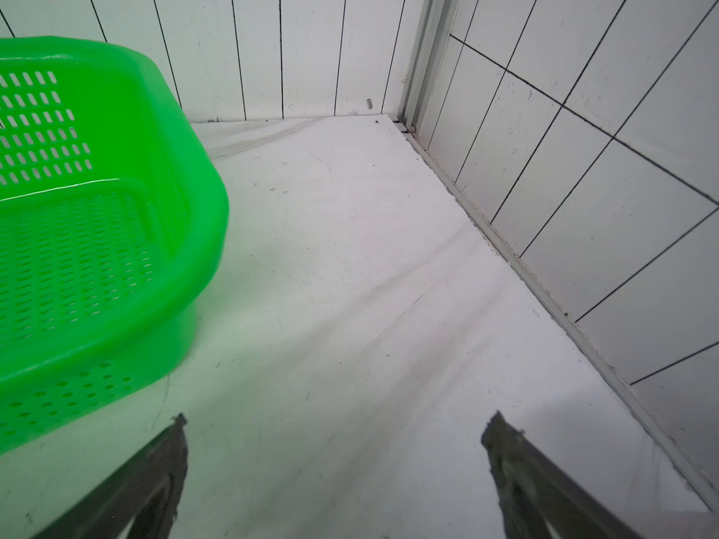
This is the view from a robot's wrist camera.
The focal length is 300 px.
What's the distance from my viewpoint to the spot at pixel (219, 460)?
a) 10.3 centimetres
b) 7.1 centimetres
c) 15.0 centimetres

c)

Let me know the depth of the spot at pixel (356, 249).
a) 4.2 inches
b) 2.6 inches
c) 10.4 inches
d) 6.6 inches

c)

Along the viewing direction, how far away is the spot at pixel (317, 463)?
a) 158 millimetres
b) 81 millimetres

a)

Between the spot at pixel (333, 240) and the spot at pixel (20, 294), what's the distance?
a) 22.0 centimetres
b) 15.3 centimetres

a)

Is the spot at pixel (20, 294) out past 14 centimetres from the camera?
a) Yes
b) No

a)

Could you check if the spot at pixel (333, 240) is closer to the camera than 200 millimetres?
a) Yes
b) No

b)

